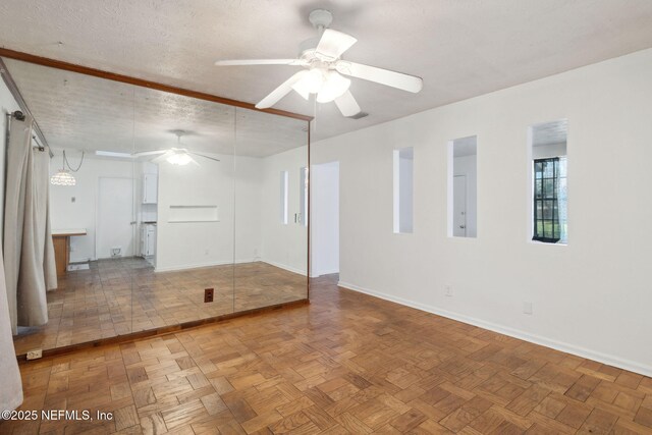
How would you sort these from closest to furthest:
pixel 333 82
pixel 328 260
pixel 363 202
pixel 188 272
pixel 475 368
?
pixel 333 82, pixel 475 368, pixel 188 272, pixel 363 202, pixel 328 260

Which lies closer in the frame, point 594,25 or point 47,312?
point 594,25

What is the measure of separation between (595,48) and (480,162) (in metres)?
1.24

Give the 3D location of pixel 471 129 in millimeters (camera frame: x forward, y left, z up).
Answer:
(3406, -1520, 917)

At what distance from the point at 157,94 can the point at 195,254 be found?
5.28ft

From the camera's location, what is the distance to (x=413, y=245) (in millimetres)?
3975

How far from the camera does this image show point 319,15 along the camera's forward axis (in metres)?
1.91

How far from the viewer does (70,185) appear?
2748 millimetres

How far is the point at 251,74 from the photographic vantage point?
2.82 m

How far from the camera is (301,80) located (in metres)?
2.05

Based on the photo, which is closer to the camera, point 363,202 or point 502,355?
point 502,355

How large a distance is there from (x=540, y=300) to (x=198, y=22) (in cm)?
345

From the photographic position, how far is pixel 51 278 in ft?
8.74

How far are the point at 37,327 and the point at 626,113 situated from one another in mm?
4889

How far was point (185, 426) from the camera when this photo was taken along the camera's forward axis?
1.77 meters

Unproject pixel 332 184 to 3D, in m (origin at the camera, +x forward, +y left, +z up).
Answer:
(5.91, -0.12, 0.59)

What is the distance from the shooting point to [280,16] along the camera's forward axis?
77.6 inches

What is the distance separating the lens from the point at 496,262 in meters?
3.19

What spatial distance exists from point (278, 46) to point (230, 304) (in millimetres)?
2638

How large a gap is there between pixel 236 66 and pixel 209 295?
2309 millimetres

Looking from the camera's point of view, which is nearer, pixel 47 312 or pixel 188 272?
pixel 47 312

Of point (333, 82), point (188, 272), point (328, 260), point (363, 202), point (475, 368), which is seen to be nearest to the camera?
point (333, 82)

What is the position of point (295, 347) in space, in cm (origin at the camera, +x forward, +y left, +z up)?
(280, 26, -112)
